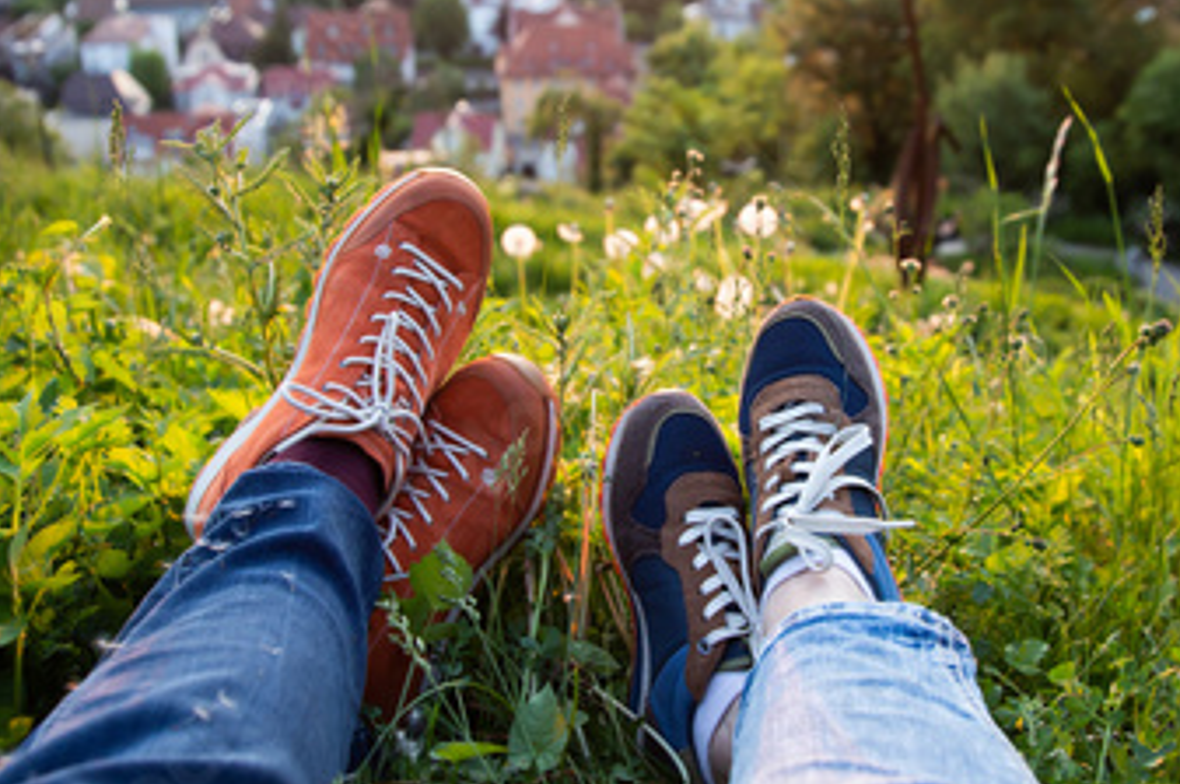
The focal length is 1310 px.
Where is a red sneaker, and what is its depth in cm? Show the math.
Position in the image: (463, 495)
Endpoints: (365, 701), (526, 362)
Apparent span = √((526 - 365)² + (701 - 362)²) = 375 px
Actual span ≈ 22.8 cm
Depth = focal length × actual span / apparent span = 1310 × 22.8 / 375 = 79.6 cm
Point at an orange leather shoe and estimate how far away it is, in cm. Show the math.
Position in the image: (372, 334)
Endpoints: (197, 537), (474, 187)
Apparent span = √((474 - 197)² + (537 - 187)²) = 446 px
Actual span ≈ 29.5 cm
Depth = focal length × actual span / apparent span = 1310 × 29.5 / 446 = 86.6 cm
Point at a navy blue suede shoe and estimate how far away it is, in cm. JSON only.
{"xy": [677, 561], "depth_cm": 77.7}
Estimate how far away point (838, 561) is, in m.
0.716
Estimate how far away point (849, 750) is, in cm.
54.9
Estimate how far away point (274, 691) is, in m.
0.547
